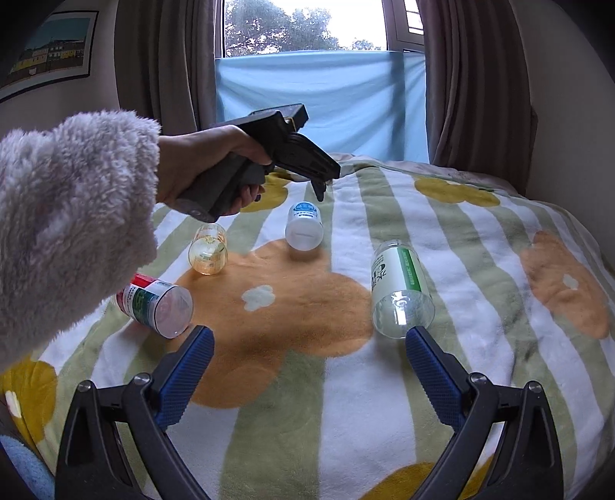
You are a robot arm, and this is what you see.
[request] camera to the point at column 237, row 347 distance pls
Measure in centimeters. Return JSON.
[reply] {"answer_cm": 22.6}
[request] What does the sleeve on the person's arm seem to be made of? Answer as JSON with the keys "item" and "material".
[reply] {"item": "sleeve", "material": "fluffy fleece or faux fur"}
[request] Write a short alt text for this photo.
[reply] Hand-held gripper above containers on a bed
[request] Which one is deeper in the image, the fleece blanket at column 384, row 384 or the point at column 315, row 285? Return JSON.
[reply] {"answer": "point at column 315, row 285"}
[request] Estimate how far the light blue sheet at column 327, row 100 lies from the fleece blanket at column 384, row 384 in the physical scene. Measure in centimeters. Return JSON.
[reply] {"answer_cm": 113.8}
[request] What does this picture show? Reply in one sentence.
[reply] A person in a fluffy sleeve holds a dark gripper-like device over a bed with a striped, flowered cover, where several clear containers are lying, with two gripper jaws in the foreground.
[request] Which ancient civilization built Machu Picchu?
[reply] The Inca
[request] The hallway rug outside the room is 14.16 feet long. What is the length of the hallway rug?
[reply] 14.16 feet
